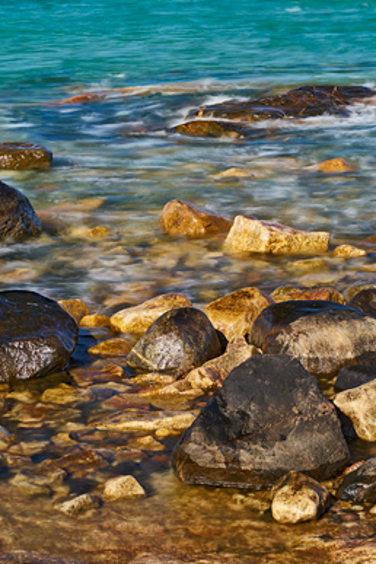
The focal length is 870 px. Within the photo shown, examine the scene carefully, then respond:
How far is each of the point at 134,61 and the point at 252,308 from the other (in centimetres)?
1878

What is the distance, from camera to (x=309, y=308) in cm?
491

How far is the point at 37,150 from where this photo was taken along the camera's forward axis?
1043 cm

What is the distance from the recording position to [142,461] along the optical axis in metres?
3.87

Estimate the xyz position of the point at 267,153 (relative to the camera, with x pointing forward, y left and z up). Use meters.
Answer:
(11.30, -1.02, 1.66)

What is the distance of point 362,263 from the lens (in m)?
6.75

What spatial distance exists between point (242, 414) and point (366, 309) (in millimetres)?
1740

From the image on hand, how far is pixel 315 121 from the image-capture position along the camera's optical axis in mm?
13611

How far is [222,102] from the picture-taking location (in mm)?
15442

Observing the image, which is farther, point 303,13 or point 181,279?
point 303,13

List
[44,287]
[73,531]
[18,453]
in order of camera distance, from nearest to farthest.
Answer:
1. [73,531]
2. [18,453]
3. [44,287]

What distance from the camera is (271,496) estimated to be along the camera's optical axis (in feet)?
11.7

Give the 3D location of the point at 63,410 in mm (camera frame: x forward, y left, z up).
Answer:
(4336, 620, -637)

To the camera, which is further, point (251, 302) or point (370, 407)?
point (251, 302)

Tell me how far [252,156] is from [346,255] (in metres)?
4.47

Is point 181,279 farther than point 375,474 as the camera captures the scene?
Yes

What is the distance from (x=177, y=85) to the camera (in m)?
17.9

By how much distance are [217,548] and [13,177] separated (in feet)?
24.0

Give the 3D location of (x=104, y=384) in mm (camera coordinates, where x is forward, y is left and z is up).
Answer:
(4643, 446, -541)

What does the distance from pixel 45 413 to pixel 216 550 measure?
143 cm

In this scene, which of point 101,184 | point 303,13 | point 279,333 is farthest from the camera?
point 303,13

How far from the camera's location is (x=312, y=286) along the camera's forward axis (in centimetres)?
614

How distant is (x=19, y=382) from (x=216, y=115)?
383 inches
